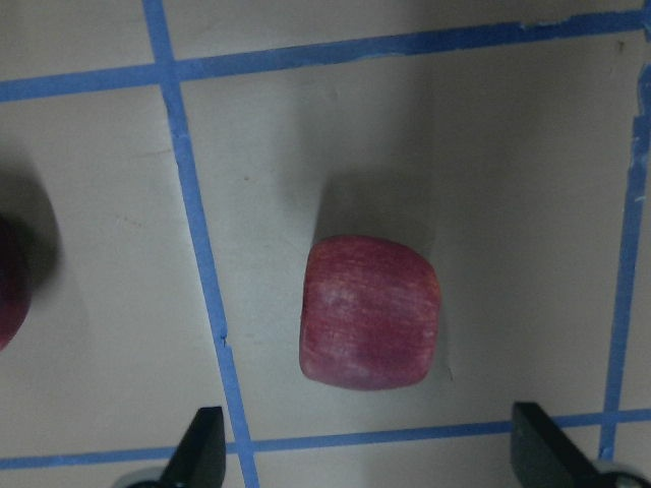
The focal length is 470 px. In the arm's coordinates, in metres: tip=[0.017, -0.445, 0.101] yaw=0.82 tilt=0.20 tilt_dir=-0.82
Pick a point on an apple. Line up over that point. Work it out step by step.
Apple: at (371, 294)
Where the gripper would land: (358, 337)
Gap right in the picture ≈ 0.006 m
Gap up in the picture ≈ 0.018 m
Picture right, in the arm's axes = (cos(yaw), sin(yaw)) = (cos(0.82), sin(0.82)) = (0.682, 0.731)
Picture up, in the arm's axes = (-sin(yaw), cos(yaw)) = (-0.731, 0.682)
Move = gap right × picture right + gap up × picture up = 0.006 × (0.682, 0.731) + 0.018 × (-0.731, 0.682) = (-0.009, 0.017) m
New position = tip + move = (0.017, -0.445) + (-0.009, 0.017) = (0.008, -0.428) m
Length of the move = √((-0.009)² + 0.017²) = 0.019 m
Lined up to begin with (within 0.02 m)? 0.019 < 0.02, so yes
